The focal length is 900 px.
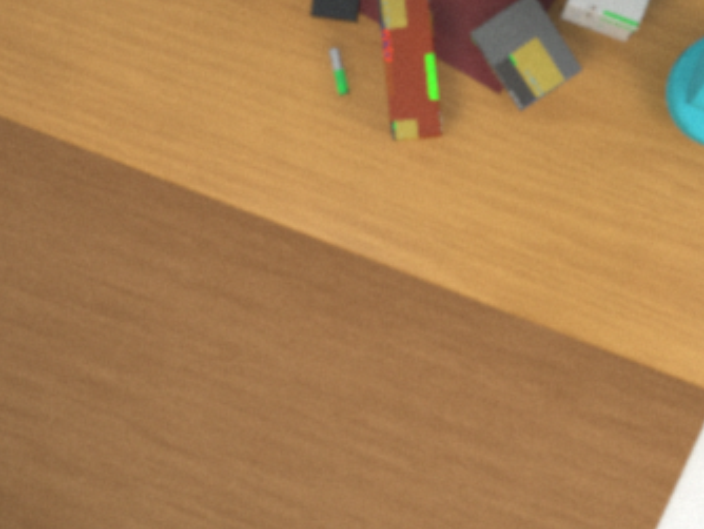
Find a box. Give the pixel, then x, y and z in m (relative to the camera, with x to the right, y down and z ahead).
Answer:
(525,51), at (0.161, -0.198, 0.820)

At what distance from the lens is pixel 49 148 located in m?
1.64

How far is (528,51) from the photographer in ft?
2.69

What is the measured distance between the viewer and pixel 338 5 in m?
0.85

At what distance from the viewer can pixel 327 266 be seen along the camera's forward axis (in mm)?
1590

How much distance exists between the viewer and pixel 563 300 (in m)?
0.86

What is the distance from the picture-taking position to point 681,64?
795 millimetres
